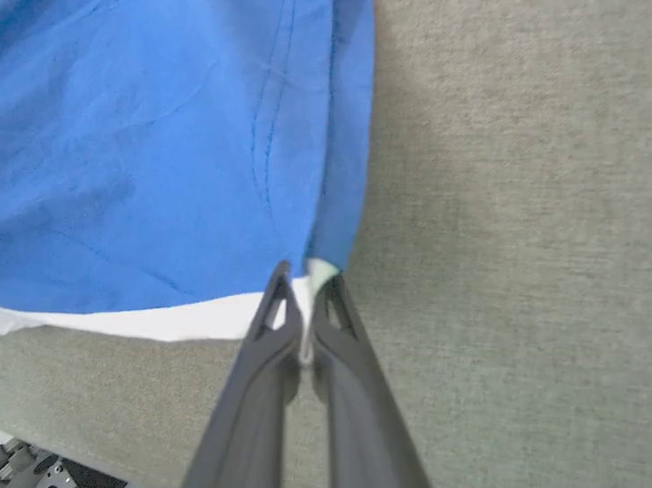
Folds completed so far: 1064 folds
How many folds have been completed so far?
1064 folds have been completed so far.
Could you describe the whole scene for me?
A piece of blue fabric with a white edge lies on a greyish-beige, cloth-like surface. Two dark grey gripper fingers reach in from the bottom and meet at the corner of the fabric. Some metallic and black parts peek in at the lower left.
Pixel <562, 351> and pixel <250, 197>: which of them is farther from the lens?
pixel <250, 197>
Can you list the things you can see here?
Blue and white fabric, gripper fingers, greyish-beige surface, some metallic parts
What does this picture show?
It shows a grey two-fingered gripper at the corner of a blue cloth item with a white edge, on a greyish-beige surface.
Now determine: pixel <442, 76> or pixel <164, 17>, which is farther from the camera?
pixel <164, 17>
